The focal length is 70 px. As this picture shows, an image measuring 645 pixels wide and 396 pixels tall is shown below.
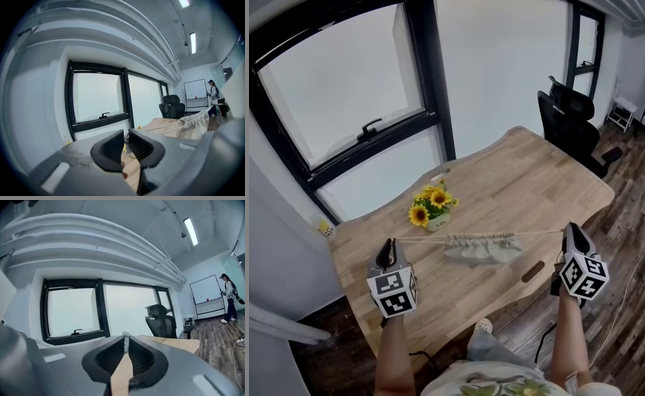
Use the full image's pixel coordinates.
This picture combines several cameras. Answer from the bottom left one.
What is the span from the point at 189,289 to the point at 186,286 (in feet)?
0.619

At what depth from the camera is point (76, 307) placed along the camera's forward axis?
92.1cm

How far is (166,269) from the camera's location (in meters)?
1.488

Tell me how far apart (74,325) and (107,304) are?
24.26 inches

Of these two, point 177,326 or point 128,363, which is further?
point 177,326

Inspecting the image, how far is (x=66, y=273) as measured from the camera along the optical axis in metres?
0.804

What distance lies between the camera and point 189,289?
2.157 m

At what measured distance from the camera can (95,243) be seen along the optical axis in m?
0.691

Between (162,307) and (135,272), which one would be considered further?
(135,272)

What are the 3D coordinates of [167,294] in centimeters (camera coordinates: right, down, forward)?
(177.2, -15.6, 236.2)

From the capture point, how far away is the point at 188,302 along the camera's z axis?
2.198 meters

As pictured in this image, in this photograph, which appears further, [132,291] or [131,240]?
[132,291]

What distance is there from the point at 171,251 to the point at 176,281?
133.9 cm

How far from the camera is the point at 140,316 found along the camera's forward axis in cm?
141.1

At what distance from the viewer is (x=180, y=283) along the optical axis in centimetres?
252.6

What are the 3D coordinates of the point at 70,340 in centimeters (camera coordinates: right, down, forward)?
(-71.2, 55.6, 69.9)

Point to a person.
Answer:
(228, 299)

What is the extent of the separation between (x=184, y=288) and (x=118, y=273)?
3124 mm
